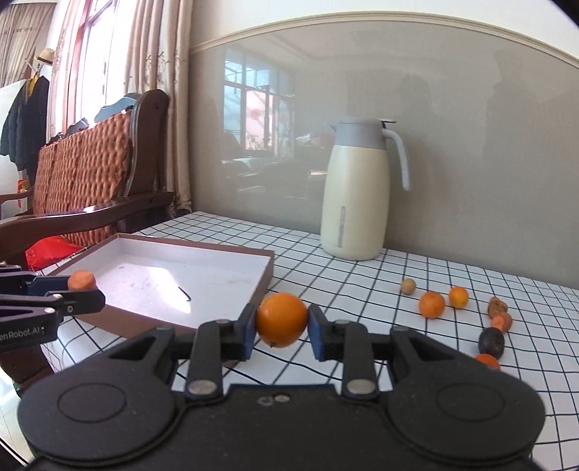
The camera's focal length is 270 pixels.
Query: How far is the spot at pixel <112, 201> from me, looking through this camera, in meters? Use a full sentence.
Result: In camera coordinates, the spot at pixel <112, 201> has a depth of 0.641 meters.
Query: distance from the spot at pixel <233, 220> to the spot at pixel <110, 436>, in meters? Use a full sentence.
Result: Measured point to point, the spot at pixel <233, 220> and the spot at pixel <110, 436> are 0.705 meters apart.
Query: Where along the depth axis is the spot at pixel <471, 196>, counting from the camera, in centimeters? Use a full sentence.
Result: Measured from the camera, the spot at pixel <471, 196> is 47.0 centimeters away.
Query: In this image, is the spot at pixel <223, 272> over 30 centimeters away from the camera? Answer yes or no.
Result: Yes.
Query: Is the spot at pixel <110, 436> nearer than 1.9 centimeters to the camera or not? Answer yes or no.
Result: No.
